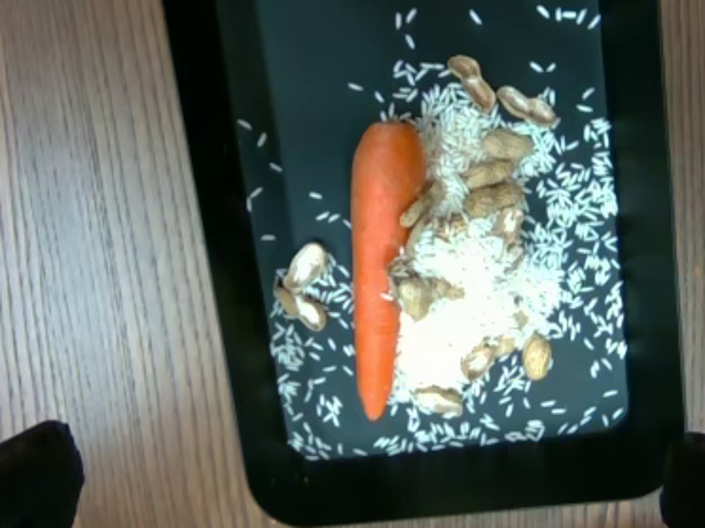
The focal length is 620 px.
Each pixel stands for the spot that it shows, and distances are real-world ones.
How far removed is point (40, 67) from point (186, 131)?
3.14 inches

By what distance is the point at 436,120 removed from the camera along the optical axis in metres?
0.270

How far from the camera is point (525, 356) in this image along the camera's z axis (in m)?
0.287

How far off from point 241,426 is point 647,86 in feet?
0.771

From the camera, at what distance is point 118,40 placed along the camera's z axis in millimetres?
280

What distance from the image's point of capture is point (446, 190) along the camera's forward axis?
0.866 ft

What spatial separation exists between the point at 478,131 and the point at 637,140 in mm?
70

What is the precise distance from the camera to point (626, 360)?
0.937 feet

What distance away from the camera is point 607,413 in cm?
29.2

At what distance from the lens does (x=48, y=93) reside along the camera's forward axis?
28.7 centimetres

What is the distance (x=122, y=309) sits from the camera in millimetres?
305

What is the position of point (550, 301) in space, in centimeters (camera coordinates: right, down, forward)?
(9.2, 1.7, 28.2)

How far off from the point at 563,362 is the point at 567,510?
0.079 meters

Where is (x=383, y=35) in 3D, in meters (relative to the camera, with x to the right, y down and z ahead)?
(0.014, -0.101, 0.267)

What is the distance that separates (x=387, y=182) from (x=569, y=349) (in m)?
0.119

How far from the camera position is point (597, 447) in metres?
0.292

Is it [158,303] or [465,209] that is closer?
[465,209]

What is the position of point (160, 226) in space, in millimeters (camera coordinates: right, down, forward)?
(-91, -18, 295)

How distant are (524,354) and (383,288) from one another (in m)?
0.077

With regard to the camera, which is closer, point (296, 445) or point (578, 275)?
point (578, 275)
